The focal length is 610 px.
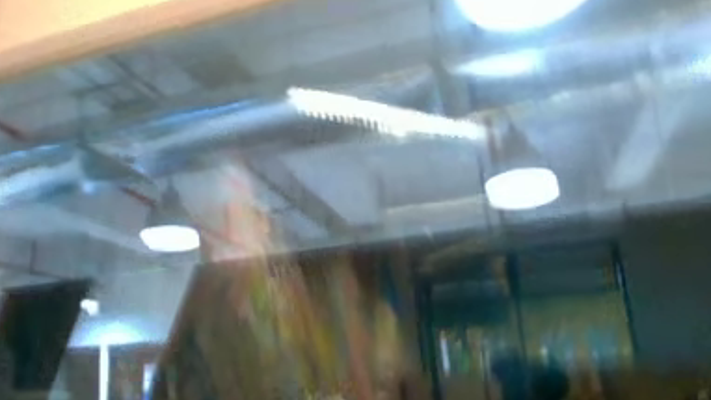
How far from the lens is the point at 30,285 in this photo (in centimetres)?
105.4

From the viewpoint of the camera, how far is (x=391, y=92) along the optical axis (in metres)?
1.037

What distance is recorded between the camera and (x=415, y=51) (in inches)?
40.65

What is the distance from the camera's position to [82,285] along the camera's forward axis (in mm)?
1035

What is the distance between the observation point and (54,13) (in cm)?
99.9

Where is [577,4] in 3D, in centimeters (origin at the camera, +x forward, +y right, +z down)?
(96.3, 33.0, -29.2)

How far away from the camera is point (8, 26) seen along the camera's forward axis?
1024 millimetres

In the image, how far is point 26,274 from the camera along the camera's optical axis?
42.26 inches

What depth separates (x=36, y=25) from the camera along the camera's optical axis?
1015 millimetres

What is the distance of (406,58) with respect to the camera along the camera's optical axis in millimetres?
1033

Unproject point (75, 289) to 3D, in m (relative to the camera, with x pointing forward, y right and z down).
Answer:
(1.033, -0.505, 0.160)
